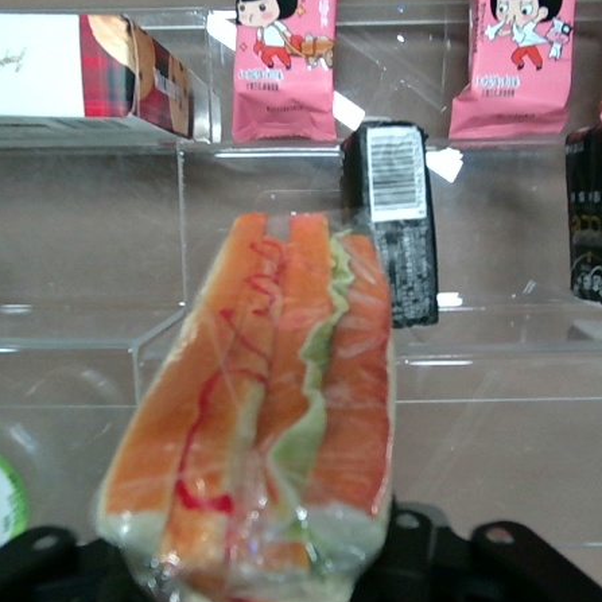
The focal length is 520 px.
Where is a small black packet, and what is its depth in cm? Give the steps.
Pixel: (385, 194)
Edges: (379, 122), (399, 328)
Size in pixels = √((399 - 379)² + (328 - 122)²) = 207 px
Physical size ≈ 7.2 cm
Distance = focal length × physical size / size in pixels = 520 × 7.2 / 207 = 18.1 cm
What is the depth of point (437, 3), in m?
0.305
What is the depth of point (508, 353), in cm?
18.6
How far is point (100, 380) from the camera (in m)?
0.187
